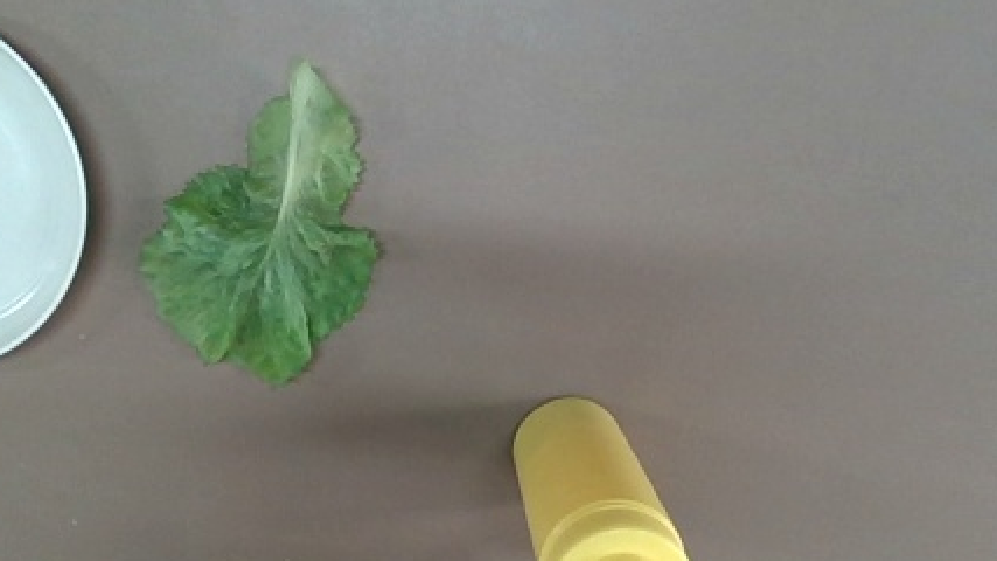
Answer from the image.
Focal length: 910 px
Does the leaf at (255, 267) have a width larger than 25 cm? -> No
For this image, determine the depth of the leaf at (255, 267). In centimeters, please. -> 50.5 cm
